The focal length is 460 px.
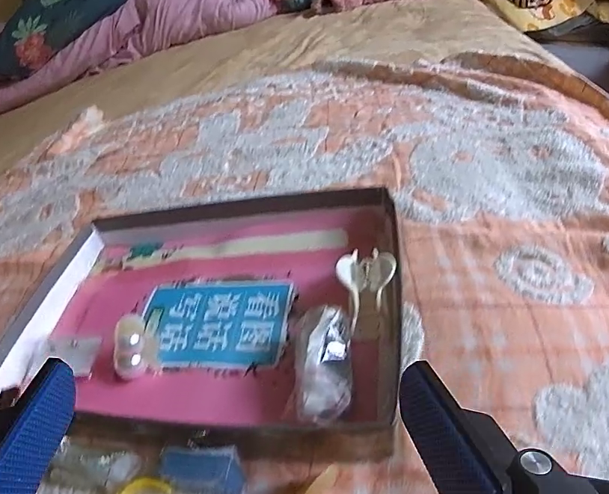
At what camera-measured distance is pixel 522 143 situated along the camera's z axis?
1.528ft

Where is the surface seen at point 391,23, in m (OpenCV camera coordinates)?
(0.235, -0.556, 1.048)

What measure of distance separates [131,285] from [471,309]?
0.933 feet

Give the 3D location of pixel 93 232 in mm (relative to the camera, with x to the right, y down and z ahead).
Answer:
(-215, -16, 438)

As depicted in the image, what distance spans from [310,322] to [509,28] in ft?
3.027

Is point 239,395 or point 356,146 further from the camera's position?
point 356,146

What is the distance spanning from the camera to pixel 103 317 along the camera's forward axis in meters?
0.363

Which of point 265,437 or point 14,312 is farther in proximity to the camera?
point 14,312

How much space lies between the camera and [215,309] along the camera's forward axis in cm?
34.7

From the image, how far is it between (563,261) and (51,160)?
77.8 cm

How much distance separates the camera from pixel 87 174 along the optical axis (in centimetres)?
63.2

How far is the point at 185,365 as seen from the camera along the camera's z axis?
1.008 ft

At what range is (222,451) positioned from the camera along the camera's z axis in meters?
0.229

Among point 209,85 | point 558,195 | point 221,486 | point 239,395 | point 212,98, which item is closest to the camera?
point 221,486

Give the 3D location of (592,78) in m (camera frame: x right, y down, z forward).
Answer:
(0.999, -0.553, 1.259)

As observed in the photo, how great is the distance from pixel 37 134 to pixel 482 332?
108.2 centimetres

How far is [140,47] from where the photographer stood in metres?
1.394

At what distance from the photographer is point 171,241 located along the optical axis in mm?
438

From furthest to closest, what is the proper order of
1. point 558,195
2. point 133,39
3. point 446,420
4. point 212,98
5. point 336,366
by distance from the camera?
point 133,39 → point 212,98 → point 558,195 → point 336,366 → point 446,420

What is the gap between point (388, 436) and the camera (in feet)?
0.707

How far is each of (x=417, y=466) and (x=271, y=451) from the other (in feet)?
0.270

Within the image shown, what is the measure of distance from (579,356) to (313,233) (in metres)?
0.242

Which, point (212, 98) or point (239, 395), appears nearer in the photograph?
point (239, 395)
